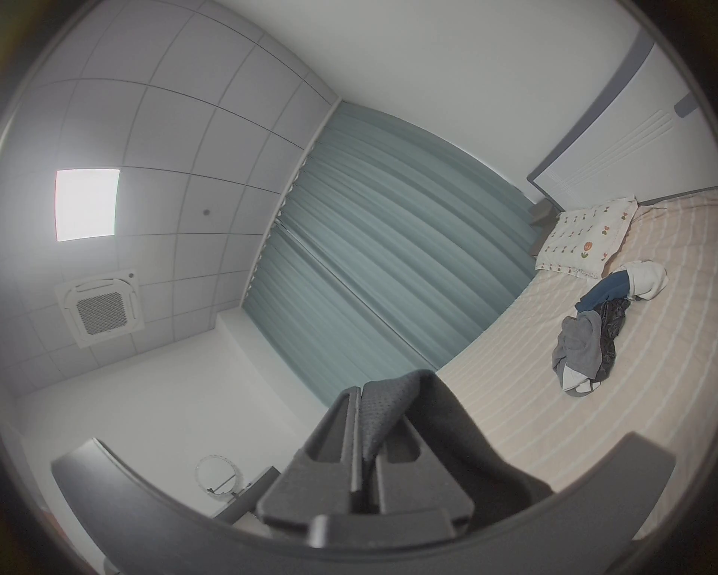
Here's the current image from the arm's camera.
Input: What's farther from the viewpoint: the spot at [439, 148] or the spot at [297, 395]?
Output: the spot at [297, 395]
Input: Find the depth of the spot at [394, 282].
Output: 1.82 m
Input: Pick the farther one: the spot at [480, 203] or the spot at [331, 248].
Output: the spot at [331, 248]
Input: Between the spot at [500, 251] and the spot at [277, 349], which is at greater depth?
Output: the spot at [277, 349]
